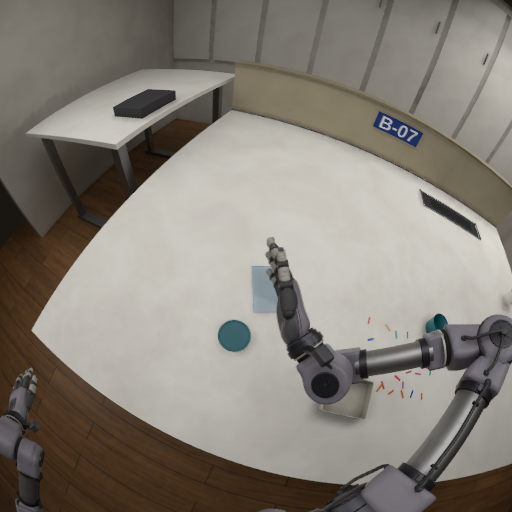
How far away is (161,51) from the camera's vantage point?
1925mm

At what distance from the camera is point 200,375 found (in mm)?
634

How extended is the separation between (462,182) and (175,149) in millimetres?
2896

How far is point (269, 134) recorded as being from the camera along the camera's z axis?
4.757 ft

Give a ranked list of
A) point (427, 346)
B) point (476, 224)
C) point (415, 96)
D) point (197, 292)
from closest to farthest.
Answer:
point (427, 346), point (197, 292), point (476, 224), point (415, 96)

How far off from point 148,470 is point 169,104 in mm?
2099

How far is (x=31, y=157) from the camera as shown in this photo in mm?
1189

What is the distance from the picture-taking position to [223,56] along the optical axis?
78.95 inches

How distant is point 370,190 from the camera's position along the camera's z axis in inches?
48.91

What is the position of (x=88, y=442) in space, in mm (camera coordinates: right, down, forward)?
(-1028, 1144, 864)

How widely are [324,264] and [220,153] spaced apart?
0.85 meters

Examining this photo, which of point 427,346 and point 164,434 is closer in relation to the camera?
point 427,346

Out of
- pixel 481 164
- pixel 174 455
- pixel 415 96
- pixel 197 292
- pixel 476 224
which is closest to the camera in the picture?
pixel 197 292

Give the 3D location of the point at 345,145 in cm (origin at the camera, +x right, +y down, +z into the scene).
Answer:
(65.7, -81.1, 152.3)

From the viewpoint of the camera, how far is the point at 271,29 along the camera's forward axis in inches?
63.86

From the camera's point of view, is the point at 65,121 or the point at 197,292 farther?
the point at 65,121

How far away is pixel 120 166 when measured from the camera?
3.371 ft

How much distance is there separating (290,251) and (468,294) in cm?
105.4

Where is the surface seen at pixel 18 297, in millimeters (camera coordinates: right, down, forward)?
(-2007, 351, 1255)

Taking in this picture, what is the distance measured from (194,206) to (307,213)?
1.673 ft

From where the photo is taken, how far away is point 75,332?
630 millimetres

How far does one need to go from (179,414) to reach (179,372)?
0.13m

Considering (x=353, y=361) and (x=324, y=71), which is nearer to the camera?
(x=353, y=361)
